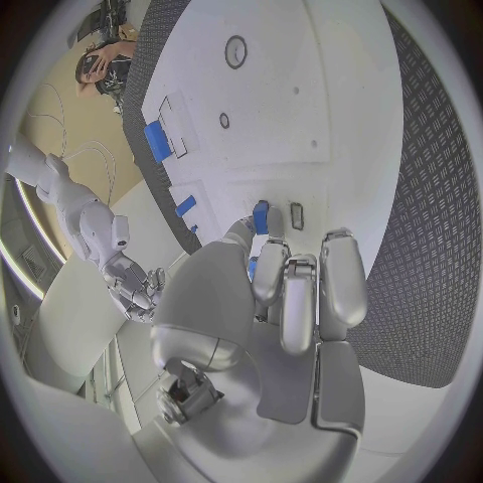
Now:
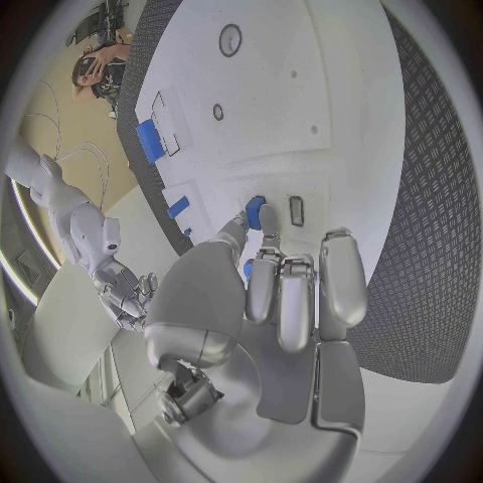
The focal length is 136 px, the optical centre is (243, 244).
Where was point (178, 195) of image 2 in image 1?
[185, 194]
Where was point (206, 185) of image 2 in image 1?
[213, 187]
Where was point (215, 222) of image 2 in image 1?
[221, 221]
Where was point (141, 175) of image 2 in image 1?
[148, 172]
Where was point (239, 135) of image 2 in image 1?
[245, 143]
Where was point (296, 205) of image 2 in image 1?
[296, 211]
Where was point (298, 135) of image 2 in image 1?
[299, 147]
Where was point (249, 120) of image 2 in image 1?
[253, 130]
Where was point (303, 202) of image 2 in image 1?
[303, 209]
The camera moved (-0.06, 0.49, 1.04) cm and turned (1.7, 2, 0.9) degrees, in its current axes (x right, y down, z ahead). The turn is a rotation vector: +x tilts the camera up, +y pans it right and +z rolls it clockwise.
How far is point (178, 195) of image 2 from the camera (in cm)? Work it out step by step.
Same point in image 1: (185, 194)
Lens distortion: too large to triangulate
Depth by eye ≈ 23.2 cm
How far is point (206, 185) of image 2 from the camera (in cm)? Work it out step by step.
Same point in image 1: (213, 187)
Lens distortion: too large to triangulate
Depth by eye ≈ 17.4 cm
